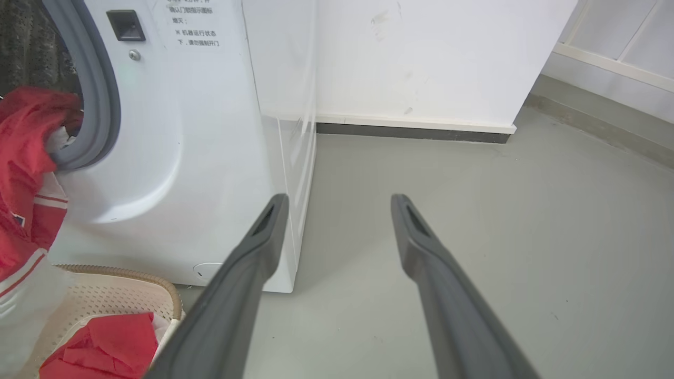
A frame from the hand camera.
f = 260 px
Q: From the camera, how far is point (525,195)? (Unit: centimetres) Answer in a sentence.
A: Seen from the camera, point (525,195) lies at a depth of 75.3 centimeters.
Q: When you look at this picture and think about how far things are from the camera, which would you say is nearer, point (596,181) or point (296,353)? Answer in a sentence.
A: Of point (296,353) and point (596,181), the one nearer the lens is point (296,353).
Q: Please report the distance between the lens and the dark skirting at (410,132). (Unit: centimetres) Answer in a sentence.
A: The depth of the dark skirting at (410,132) is 91.3 centimeters.
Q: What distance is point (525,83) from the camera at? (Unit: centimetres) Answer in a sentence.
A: In camera coordinates, point (525,83) has a depth of 77.5 centimeters.
